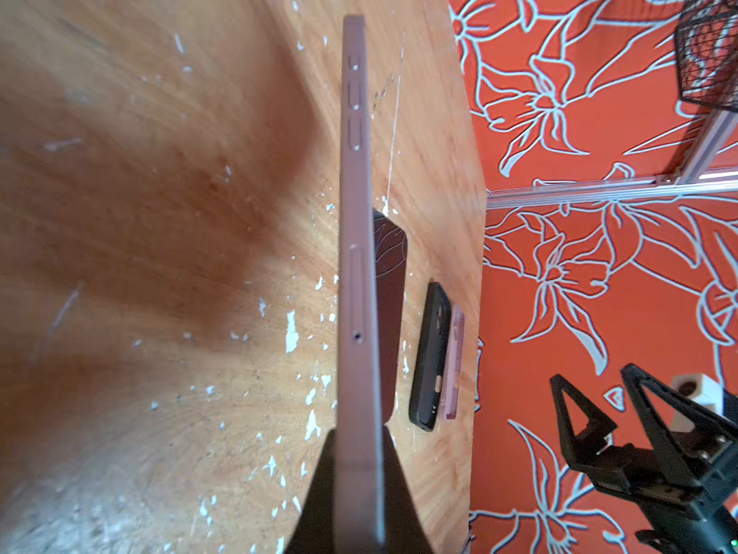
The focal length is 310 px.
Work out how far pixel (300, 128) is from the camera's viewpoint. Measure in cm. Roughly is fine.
16cm

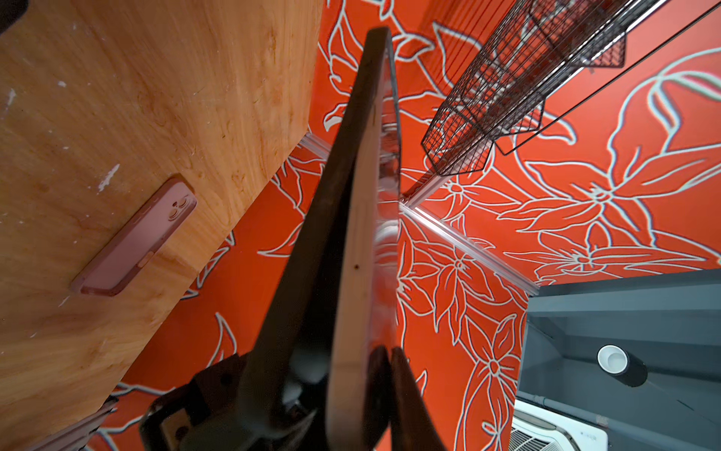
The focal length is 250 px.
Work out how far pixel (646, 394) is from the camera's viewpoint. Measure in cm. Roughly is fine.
189cm

